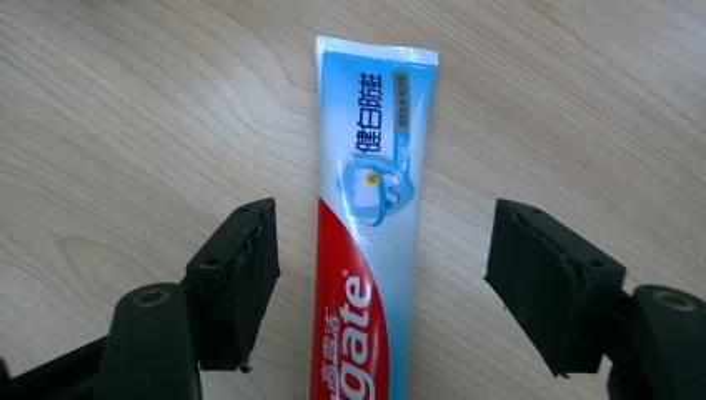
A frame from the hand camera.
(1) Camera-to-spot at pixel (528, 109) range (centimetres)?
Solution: ~17.7 centimetres
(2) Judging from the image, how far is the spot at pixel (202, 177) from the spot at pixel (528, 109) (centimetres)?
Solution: ~16.0 centimetres
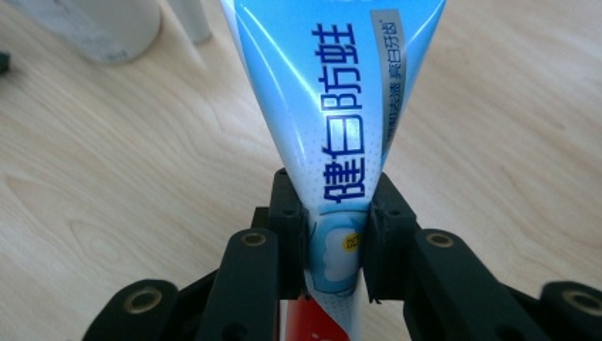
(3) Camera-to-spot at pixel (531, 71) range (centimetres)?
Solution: ~25.0 centimetres
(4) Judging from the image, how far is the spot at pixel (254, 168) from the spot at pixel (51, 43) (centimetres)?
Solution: ~18.9 centimetres
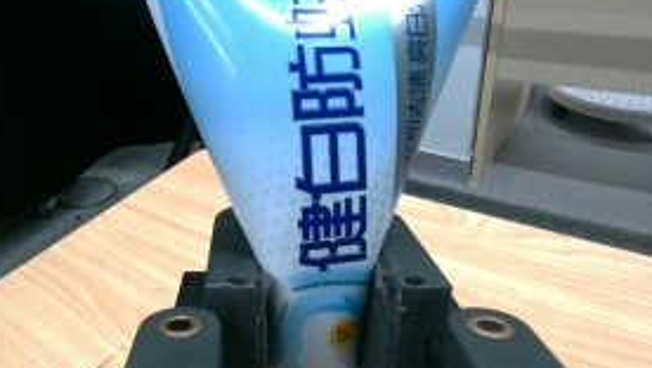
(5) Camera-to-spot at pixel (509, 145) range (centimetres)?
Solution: ~179.3 centimetres
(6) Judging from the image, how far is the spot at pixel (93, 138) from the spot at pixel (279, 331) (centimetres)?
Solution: ~165.3 centimetres
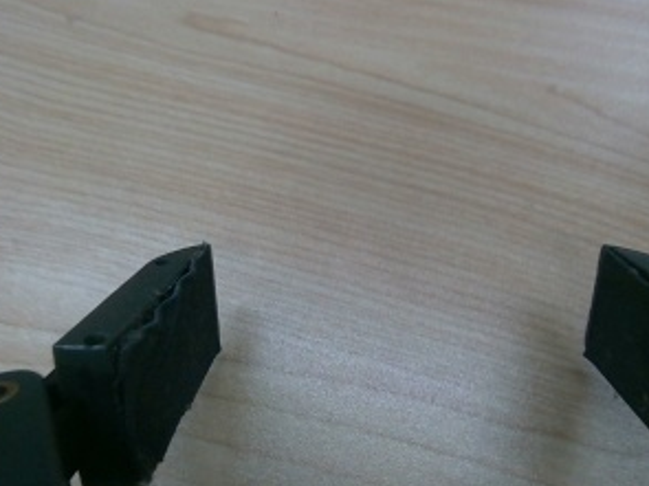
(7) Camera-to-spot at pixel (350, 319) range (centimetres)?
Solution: ~10.9 centimetres
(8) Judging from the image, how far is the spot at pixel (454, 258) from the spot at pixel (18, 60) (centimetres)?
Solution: ~14.2 centimetres
